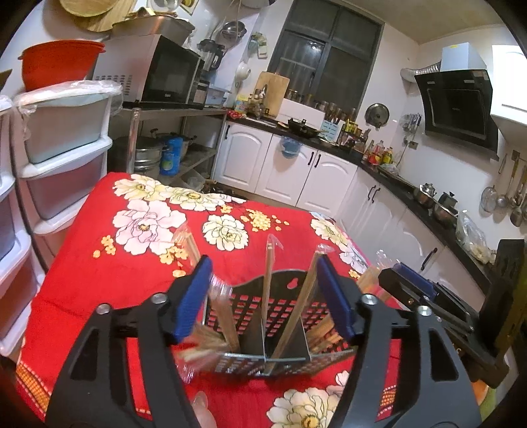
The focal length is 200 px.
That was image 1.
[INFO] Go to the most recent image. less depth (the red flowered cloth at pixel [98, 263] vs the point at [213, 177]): The red flowered cloth at pixel [98, 263]
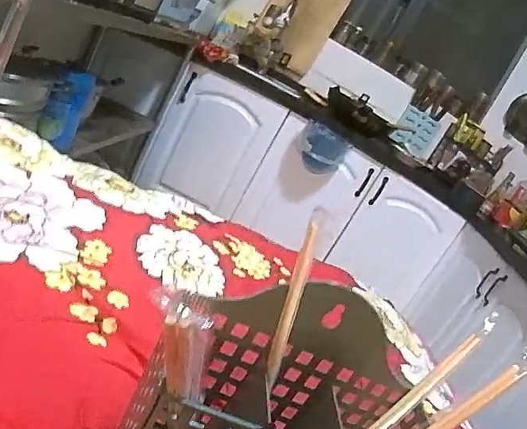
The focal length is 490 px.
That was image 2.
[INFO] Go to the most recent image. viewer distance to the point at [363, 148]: 182.8 centimeters
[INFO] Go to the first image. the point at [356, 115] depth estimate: 196.8 centimeters
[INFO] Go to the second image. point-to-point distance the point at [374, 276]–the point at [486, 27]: 147.9 centimeters
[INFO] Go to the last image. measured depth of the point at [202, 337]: 17.7 centimeters
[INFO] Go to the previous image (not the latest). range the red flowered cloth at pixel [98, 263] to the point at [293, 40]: 267.4 centimeters
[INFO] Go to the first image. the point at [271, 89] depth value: 188.9 centimeters
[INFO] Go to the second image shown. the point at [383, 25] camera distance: 234.8 centimeters
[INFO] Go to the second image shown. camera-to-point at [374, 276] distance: 197.9 centimeters
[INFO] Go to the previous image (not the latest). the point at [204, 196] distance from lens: 55.9 centimeters
